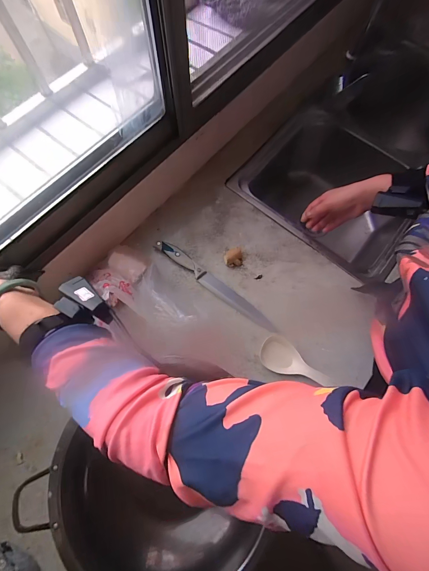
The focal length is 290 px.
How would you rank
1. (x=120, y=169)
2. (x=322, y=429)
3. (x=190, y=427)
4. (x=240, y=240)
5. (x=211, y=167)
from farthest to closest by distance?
(x=211, y=167) > (x=240, y=240) > (x=120, y=169) > (x=190, y=427) > (x=322, y=429)

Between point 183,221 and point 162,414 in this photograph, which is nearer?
point 162,414

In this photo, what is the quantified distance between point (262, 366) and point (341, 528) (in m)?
0.42

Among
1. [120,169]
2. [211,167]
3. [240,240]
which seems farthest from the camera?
[211,167]

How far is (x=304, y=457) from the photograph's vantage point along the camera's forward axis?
0.16 meters

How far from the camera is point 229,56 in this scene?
2.071 ft

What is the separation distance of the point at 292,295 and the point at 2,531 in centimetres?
66.6

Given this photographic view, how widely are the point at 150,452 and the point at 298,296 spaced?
0.48 meters

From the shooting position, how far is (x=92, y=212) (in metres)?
0.51

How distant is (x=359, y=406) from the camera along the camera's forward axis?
0.554 feet

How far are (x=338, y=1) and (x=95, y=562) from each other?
4.082 ft

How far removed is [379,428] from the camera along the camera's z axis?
0.498ft

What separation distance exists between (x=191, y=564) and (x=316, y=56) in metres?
1.18

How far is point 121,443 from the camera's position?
21.8cm

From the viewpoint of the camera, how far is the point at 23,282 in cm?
35.9

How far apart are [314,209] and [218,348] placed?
0.35m

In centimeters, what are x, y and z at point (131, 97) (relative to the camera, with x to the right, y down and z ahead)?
(-17.7, -40.3, 61.4)

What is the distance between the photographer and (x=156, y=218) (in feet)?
2.14

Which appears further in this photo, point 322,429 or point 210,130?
point 210,130

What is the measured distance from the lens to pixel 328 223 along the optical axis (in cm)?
63.1

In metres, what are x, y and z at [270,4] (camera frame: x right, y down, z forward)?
(0.134, -0.670, 0.683)

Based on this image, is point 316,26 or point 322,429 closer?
point 322,429

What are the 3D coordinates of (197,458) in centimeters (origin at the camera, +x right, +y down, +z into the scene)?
(-1.1, 11.7, 19.3)
